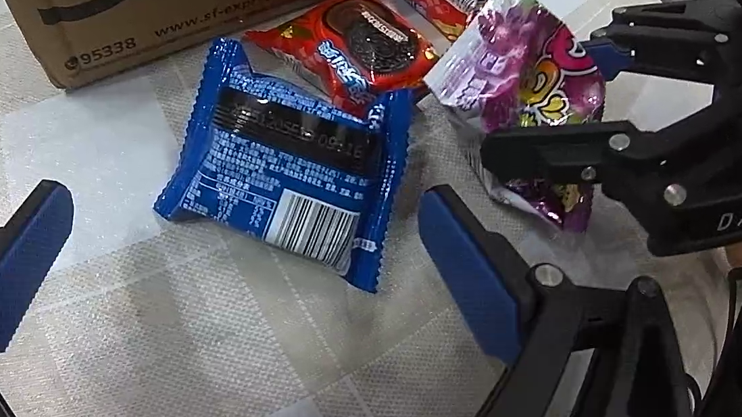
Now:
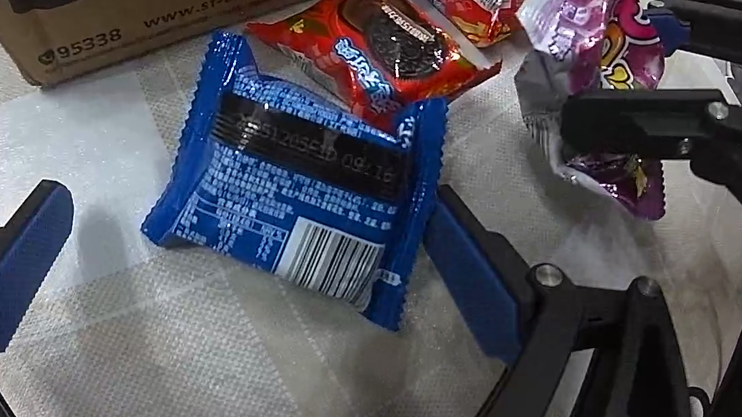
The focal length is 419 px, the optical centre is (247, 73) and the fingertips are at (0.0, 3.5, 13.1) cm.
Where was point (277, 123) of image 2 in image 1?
[264, 110]
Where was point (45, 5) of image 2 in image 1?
[71, 18]
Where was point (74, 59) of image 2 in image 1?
[95, 65]
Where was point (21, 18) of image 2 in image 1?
[50, 29]
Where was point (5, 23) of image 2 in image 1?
[36, 33]
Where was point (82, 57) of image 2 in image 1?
[102, 62]
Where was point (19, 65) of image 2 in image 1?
[47, 71]
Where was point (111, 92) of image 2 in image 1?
[127, 94]
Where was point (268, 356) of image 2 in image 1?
[263, 316]
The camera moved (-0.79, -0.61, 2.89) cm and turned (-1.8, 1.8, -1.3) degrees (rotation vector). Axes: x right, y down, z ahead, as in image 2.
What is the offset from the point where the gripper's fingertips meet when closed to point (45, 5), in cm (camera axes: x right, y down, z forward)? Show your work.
Same point in image 1: (71, 18)
Lens distortion: too large to triangulate
Estimated depth ≈ 15.0 cm
Right of the camera ≈ -8.0 cm
Down from the camera ≈ -2.7 cm
Offset = (right, down, depth) − fingertips = (-8.0, -2.7, 15.0) − (0.0, 3.5, 13.1) = (-8.0, -6.2, 1.9) cm
If I closed now, would that point be between the fingertips? no
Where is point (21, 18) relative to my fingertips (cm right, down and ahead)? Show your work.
Same point in image 1: (50, 29)
Lens distortion: too large to triangulate
Estimated depth ≈ 14.9 cm
Right of the camera ≈ -9.0 cm
Down from the camera ≈ -2.2 cm
Offset = (right, down, depth) − fingertips = (-9.0, -2.2, 14.9) − (0.0, 3.5, 13.1) = (-9.0, -5.7, 1.8) cm
If I closed now, would that point be between the fingertips? no
